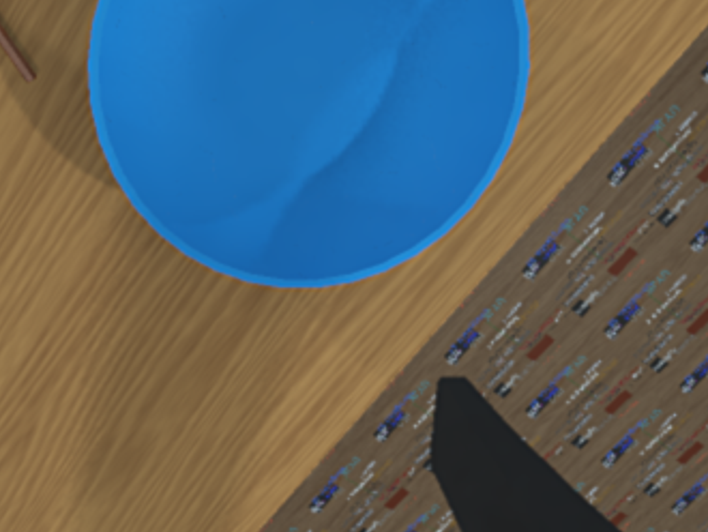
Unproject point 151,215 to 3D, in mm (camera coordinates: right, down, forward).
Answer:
(-66, -16, 195)

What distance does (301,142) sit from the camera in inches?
8.82

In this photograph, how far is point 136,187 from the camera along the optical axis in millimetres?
192

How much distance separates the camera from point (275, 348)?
0.257m

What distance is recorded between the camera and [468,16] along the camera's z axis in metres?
0.207

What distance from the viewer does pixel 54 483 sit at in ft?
0.854

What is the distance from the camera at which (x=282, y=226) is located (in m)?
0.225

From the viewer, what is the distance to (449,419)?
0.335 feet

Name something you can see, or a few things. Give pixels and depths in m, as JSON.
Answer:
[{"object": "bowl", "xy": [310, 61], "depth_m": 0.214}]

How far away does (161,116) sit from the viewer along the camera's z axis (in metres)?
0.204
